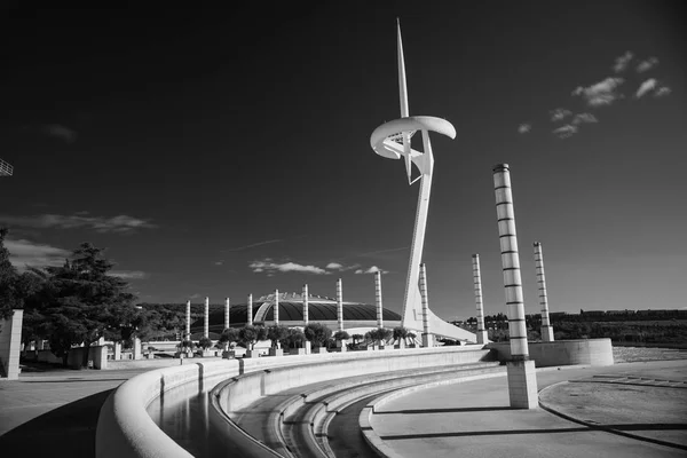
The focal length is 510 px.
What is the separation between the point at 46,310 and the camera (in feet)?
94.5

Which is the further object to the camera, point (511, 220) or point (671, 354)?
point (671, 354)

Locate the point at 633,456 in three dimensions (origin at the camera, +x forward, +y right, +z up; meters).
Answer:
(10.51, 5.94, -4.66)

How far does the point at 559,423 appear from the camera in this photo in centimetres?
1438

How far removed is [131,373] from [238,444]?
21501mm

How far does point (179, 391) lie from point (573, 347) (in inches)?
1333

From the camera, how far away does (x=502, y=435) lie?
42.8 ft

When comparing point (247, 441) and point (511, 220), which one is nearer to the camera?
point (247, 441)

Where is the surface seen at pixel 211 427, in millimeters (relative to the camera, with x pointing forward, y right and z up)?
(5465, -1409, -2116)

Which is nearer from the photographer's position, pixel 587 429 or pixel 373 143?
pixel 587 429

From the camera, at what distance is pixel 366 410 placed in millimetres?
15617

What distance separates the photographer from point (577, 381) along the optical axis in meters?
25.0

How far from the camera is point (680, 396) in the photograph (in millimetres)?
18531

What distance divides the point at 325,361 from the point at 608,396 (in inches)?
508

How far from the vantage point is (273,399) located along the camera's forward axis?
1702 cm

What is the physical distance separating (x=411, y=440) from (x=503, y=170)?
1169 cm

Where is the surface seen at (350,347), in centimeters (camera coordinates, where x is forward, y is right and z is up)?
(5366, 78, -1239)

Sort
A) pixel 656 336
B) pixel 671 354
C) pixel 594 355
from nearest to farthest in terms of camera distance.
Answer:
pixel 594 355 < pixel 671 354 < pixel 656 336

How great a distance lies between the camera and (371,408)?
53.2 feet

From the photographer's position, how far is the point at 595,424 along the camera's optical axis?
13711 millimetres

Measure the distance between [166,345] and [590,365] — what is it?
48.3 metres

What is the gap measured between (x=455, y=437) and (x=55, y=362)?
31916mm

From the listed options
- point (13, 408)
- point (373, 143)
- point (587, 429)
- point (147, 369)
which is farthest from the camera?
point (373, 143)
